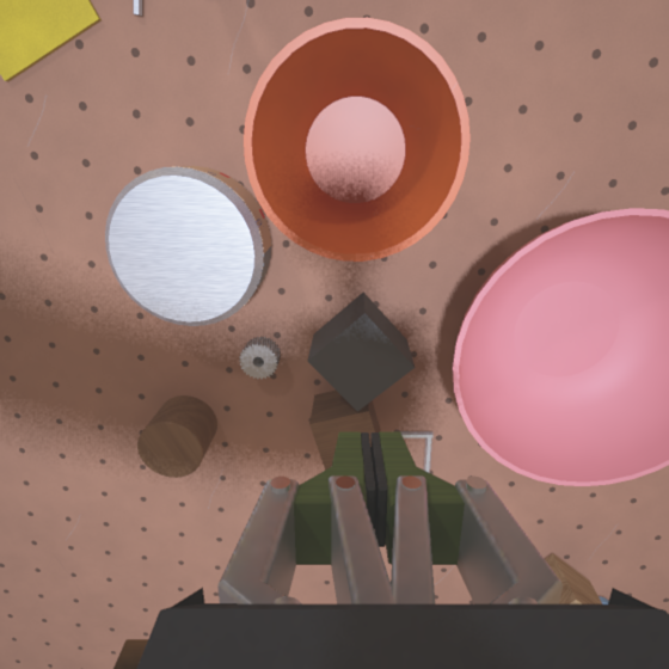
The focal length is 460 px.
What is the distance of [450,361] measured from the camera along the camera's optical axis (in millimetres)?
298

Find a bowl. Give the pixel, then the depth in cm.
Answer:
[574, 353], 28.8 cm

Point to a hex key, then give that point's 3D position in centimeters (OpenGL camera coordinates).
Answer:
(428, 445), at (6.4, -7.5, -31.6)

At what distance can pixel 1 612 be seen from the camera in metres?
0.399

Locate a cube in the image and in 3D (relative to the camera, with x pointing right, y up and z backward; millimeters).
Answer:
(360, 353), at (14, -10, -253)

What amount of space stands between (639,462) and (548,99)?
207 mm

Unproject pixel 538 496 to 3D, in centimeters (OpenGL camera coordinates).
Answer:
(14.6, -11.6, -33.3)

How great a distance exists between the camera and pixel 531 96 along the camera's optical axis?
0.242 meters

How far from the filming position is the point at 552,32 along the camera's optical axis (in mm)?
232

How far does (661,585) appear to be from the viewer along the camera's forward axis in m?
0.358

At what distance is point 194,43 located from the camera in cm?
24.0

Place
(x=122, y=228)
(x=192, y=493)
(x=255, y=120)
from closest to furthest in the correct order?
(x=255, y=120)
(x=122, y=228)
(x=192, y=493)

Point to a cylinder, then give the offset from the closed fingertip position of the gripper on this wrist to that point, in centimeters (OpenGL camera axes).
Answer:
(178, 436), offset (-10.6, -2.6, -14.9)

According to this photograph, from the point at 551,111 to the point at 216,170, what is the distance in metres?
0.183

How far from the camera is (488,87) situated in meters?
0.242

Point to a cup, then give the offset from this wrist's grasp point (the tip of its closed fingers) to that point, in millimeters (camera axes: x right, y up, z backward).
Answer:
(356,139), offset (2, 142, -113)

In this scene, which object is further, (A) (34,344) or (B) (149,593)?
(B) (149,593)

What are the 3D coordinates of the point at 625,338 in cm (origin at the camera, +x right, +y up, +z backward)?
(17.7, -0.3, -28.3)

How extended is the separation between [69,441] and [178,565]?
0.132 meters

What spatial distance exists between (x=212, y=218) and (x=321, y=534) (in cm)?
17.7

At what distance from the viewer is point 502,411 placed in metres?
0.286

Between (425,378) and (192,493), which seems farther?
(192,493)

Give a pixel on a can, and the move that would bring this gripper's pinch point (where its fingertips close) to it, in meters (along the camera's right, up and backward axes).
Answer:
[188, 244], offset (-0.087, 0.084, -0.106)
